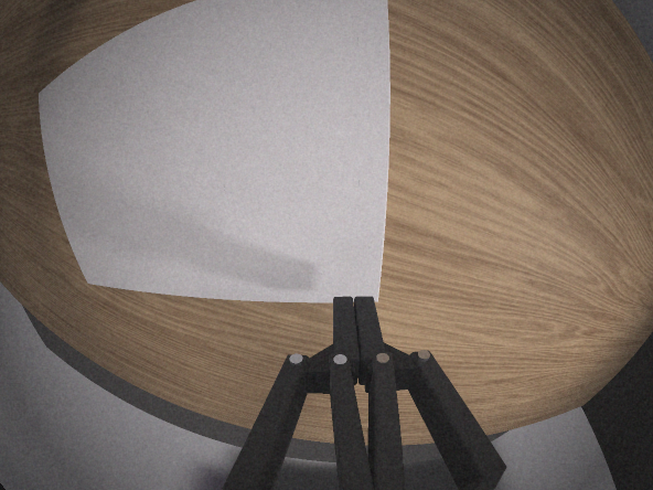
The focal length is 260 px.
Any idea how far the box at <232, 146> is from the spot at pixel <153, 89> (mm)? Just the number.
53

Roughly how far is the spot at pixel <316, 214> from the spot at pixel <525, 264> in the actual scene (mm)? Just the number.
165

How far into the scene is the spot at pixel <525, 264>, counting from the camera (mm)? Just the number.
155

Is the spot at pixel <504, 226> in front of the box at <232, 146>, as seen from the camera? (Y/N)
N

